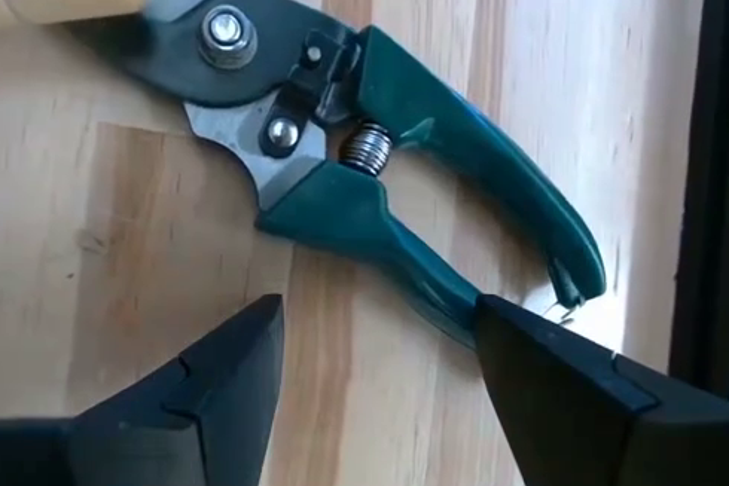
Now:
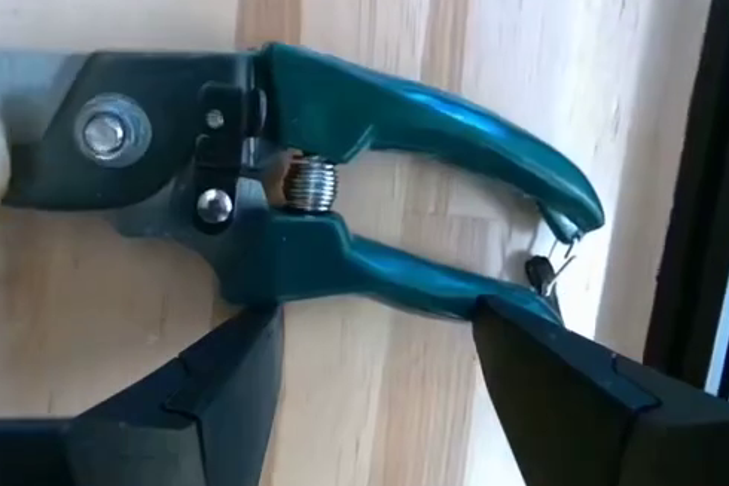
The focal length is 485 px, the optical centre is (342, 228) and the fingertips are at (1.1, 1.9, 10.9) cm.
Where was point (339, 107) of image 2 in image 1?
[408, 91]
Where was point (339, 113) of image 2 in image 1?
[407, 96]
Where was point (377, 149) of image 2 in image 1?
[429, 150]
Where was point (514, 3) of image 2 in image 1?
[540, 34]
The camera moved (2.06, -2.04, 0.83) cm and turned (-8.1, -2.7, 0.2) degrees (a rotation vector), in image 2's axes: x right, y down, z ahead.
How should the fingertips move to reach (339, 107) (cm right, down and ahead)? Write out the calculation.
Same point in image 1: (408, 91)
Lens distortion: small
With the camera's turn undone = (408, 91) rotated by (8.1, 2.7, -0.2) degrees = (435, 12)
Disparity in x = 435 − 339 = 96 px
Pixels from centre = 435 − 342 = 93 px
Depth = (focal length × move right − pixels from centre × move ahead) ÷ disparity = (485 × 2.06 − 93 × 0.83) ÷ 96 = (999.1 − 77.19) ÷ 96 = 921.91 ÷ 96 = 9.6 cm
Right of the camera = (x − centre x) × depth ÷ focal length = (339 − 342) × 9.6 ÷ 485 = -0.1 cm
Down from the camera = (y − centre y) × depth ÷ focal length = (107 − 228) × 9.6 ÷ 485 = -2.4 cm
Offset = (right, down, depth) − fingertips = (-0.1, -2.4, 9.6) − (1.1, 1.9, 10.9) = (-1.2, -4.3, -1.3) cm
Would closing now pinch that exact spot? no
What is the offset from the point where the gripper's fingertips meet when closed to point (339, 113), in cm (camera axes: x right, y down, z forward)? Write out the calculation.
Same point in image 1: (407, 96)
Lens distortion: small
With the camera's turn undone = (407, 96) rotated by (8.1, 2.7, -0.2) degrees = (434, 17)
Disparity in y = 17 − 113 = -96 px
Pixels from centre = 17 − 228 = -211 px
Depth = (focal length × move down − pixels from centre × move ahead) ÷ disparity = (485 × (-2.04) − (-211) × 0.83) ÷ (-96) = (-989.4 − (-175.13)) ÷ (-96) = -814.27 ÷ (-96) = 8.5 cm
Right of the camera = (x − centre x) × depth ÷ focal length = (339 − 342) × 8.5 ÷ 485 = -0.1 cm
Down from the camera = (y − centre y) × depth ÷ focal length = (113 − 228) × 8.5 ÷ 485 = -2.0 cm
Offset = (right, down, depth) − fingertips = (-0.1, -2.0, 8.5) − (1.1, 1.9, 10.9) = (-1.2, -3.9, -2.4) cm
Would closing now pinch that exact spot? no
